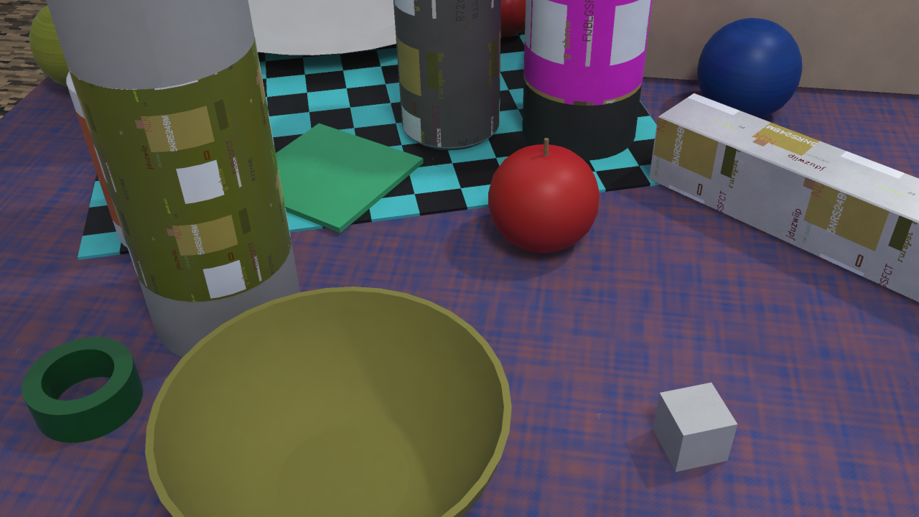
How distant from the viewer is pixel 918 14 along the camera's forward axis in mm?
585

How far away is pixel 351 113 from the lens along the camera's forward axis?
61.5 centimetres

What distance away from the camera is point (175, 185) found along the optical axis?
366 mm

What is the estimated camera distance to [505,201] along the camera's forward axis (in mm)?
465

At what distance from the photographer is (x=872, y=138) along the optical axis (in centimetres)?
58.0

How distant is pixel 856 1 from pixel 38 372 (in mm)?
543

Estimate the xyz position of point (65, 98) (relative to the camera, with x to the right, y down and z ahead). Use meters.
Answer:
(-0.289, -0.118, 0.644)

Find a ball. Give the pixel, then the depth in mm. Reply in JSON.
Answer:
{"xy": [750, 67], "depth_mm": 555}

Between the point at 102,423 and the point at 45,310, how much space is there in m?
0.103

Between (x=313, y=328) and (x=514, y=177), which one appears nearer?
(x=313, y=328)

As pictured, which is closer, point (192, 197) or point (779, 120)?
point (192, 197)

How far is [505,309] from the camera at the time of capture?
1.502ft

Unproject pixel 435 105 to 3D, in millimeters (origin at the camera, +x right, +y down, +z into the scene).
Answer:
(-15, -96, 550)

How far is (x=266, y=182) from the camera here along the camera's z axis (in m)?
0.396

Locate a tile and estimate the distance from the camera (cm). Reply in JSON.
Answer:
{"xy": [338, 175], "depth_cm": 54.8}

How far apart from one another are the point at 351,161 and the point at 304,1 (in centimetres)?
26.3

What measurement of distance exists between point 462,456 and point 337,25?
0.458m

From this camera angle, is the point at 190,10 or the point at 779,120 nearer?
the point at 190,10

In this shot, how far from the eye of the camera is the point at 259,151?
0.385 meters
